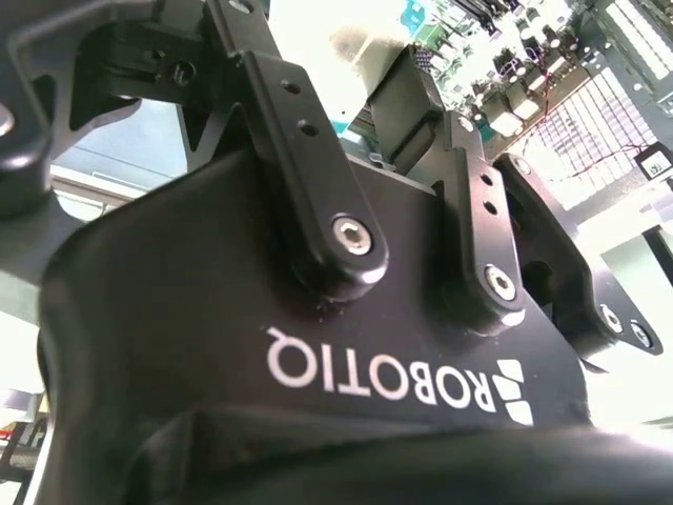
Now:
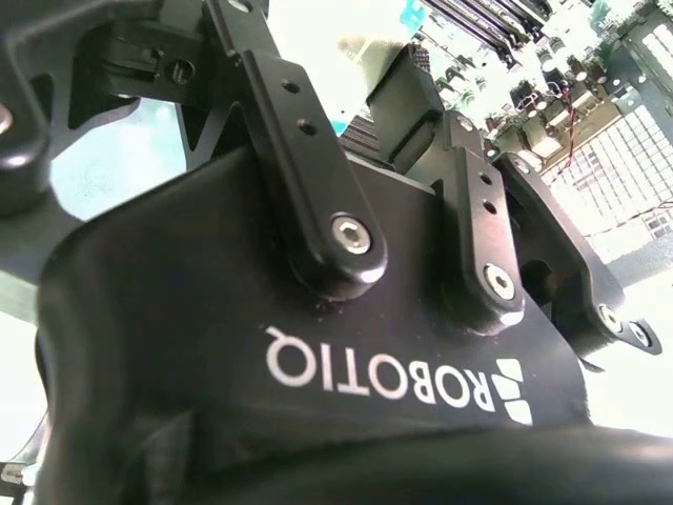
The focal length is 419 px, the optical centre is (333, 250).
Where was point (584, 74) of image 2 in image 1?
[557, 41]
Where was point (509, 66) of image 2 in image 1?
[490, 33]
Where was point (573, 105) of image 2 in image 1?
[549, 70]
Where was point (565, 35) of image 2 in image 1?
[539, 6]
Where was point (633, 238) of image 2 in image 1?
[597, 179]
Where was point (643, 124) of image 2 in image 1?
[607, 83]
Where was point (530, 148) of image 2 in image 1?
[512, 111]
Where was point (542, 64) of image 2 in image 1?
[520, 33]
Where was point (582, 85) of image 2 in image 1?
[556, 53]
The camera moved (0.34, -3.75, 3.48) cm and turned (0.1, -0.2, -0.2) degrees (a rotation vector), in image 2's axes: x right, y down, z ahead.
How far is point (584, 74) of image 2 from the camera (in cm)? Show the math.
Match in image 1: (557, 41)
Lens distortion: small
Without the rotation = (557, 41) rotated by (-0.1, 0.2, 0.2) degrees = (559, 42)
Parallax in y = 42 - 74 = -32 px
Pixels from centre = 42 - 250 = -208 px
Depth = (focal length * move down - pixels from centre * move ahead) / parallax = (419 * (-3.75) - (-208) * 3.48) / (-32) = (-1571.25 - (-723.84)) / (-32) = -847.41 / (-32) = 26.5 cm
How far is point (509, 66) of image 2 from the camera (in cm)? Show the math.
Match in image 1: (490, 33)
Lens distortion: small
Without the rotation = (490, 33) rotated by (-0.1, 0.2, 0.2) degrees = (492, 34)
Parallax in y = 34 - 66 = -32 px
Pixels from centre = 34 - 250 = -216 px
Depth = (focal length * move down - pixels from centre * move ahead) / parallax = (419 * (-3.75) - (-216) * 3.48) / (-32) = (-1571.25 - (-751.68)) / (-32) = -819.57 / (-32) = 25.6 cm
